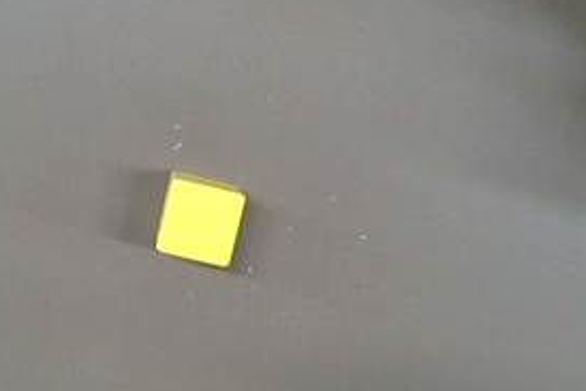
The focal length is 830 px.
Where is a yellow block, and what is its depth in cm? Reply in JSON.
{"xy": [204, 210], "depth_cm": 53.9}
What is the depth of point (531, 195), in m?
0.589
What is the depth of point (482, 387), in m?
0.602
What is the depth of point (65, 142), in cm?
58.4
